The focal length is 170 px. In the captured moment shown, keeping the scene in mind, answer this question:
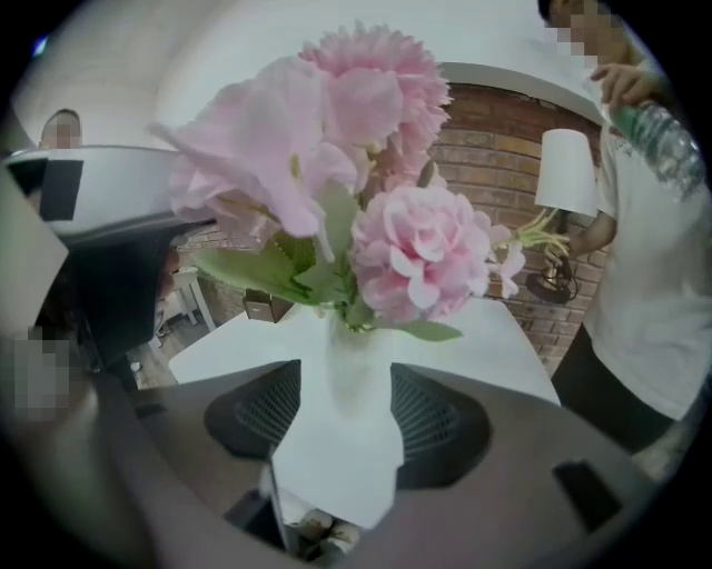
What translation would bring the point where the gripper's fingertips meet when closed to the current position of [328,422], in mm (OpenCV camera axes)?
(-25, 151, 96)

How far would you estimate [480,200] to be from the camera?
1.292ft

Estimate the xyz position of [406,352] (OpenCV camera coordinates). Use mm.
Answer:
(114, 143, 320)

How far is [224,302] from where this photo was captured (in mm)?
1167

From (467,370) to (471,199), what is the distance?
1.500 ft

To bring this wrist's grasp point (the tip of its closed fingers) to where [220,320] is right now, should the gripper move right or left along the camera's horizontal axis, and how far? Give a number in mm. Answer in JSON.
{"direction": "left", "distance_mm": 1215}

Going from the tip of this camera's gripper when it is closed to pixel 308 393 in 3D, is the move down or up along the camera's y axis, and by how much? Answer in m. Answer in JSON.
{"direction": "down", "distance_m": 0.133}

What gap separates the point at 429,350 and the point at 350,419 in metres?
0.209

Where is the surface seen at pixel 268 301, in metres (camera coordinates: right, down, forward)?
(-0.214, 0.048, 0.412)

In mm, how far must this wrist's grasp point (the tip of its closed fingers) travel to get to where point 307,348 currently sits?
270

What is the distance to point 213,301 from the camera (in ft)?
4.161

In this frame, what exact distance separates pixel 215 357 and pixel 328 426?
310 millimetres

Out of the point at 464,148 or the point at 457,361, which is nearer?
the point at 457,361

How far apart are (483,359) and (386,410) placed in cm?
22.8

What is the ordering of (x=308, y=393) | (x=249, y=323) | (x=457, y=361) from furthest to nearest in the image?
(x=249, y=323) > (x=457, y=361) > (x=308, y=393)

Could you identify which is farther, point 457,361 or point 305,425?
point 457,361

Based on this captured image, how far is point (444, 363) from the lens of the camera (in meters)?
0.284

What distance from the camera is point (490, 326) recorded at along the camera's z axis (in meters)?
0.360

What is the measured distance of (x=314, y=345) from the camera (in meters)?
0.356

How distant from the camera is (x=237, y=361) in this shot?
0.306 m

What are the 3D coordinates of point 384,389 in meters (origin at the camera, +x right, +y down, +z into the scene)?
(0.055, 0.176, 0.249)

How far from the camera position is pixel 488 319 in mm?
385

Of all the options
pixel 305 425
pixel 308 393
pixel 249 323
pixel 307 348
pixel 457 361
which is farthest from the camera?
pixel 249 323

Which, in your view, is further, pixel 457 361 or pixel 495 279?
pixel 495 279

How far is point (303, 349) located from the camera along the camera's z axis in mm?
343

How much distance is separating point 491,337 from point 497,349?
0.138 ft

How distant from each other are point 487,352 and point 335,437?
33.7 cm
